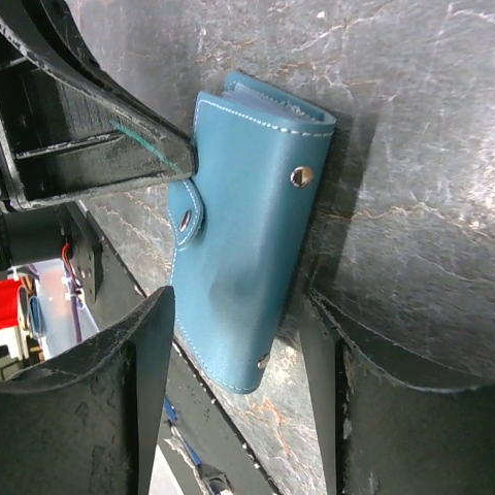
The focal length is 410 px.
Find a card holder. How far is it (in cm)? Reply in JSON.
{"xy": [239, 216], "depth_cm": 13.8}
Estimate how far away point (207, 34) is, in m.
0.175
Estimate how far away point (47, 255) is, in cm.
41.7
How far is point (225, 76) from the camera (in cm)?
17.0
